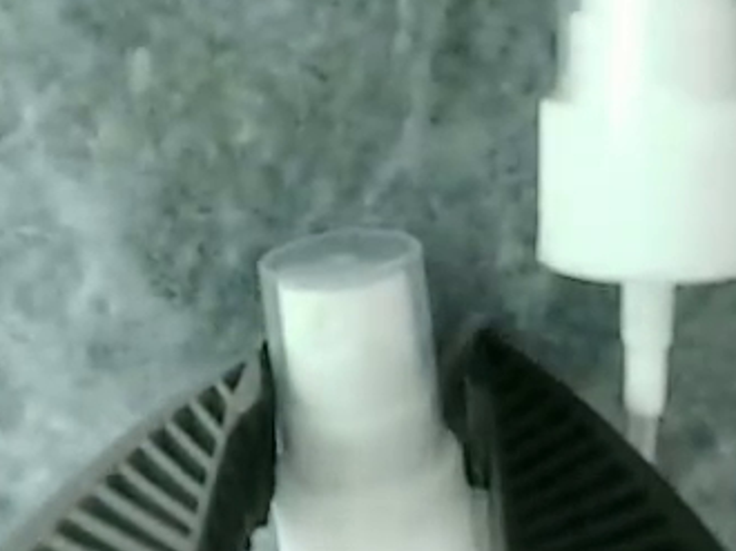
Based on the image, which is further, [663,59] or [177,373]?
[177,373]

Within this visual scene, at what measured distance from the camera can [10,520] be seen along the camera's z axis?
129 mm

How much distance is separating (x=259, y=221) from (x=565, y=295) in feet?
0.118

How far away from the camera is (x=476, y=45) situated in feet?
0.345

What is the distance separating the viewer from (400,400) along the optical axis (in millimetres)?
106

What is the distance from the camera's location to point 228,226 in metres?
0.113

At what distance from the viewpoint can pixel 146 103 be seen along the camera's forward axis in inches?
4.27

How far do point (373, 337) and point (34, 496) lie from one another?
0.175 ft

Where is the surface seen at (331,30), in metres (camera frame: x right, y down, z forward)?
(-0.004, -0.026, 0.105)

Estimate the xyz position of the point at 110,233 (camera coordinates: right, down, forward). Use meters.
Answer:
(-0.029, -0.005, 0.114)

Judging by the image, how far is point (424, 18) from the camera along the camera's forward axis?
4.11 inches

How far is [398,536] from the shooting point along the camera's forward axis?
0.357ft

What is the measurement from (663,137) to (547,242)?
0.67 inches

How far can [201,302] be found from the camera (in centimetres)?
11.7

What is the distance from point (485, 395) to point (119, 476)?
0.129 feet

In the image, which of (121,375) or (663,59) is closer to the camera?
(663,59)

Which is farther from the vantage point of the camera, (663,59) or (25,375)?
(25,375)

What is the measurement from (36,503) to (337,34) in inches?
2.75

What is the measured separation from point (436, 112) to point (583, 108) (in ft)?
0.062

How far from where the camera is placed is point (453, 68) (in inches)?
4.18

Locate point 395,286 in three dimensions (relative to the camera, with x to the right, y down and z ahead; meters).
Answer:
(0.003, 0.001, 0.102)
